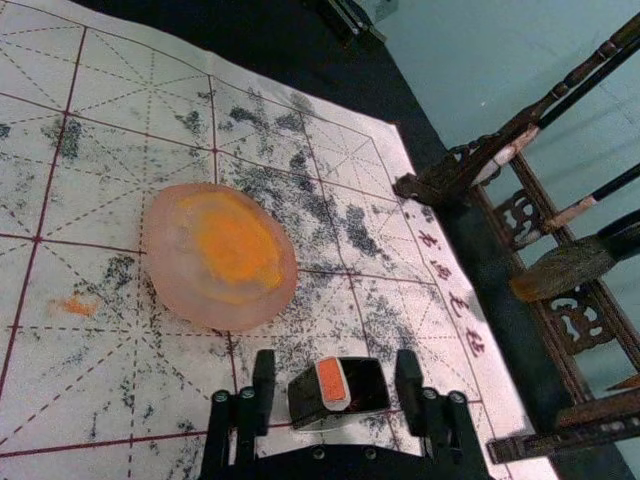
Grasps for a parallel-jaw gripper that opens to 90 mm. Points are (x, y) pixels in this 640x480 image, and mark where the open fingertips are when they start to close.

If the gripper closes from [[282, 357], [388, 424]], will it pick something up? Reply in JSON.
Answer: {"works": true}

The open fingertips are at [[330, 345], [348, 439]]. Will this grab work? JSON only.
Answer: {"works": true}

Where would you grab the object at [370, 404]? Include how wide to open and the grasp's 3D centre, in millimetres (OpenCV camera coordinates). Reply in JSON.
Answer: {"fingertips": [[327, 342], [347, 444]], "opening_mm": 51, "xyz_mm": [10, 75, 198]}

